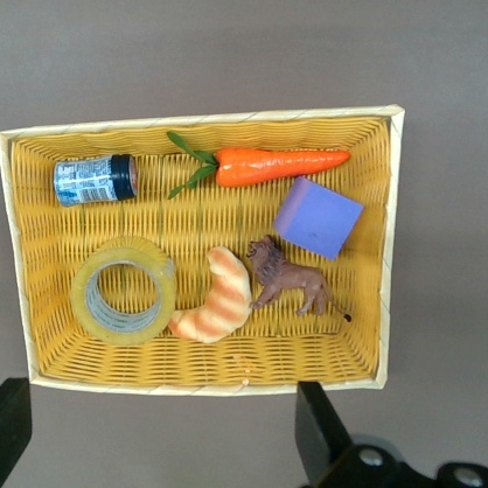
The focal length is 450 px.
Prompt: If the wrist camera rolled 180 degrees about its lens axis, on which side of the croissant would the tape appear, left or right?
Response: Right

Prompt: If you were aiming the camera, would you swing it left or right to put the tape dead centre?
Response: Left

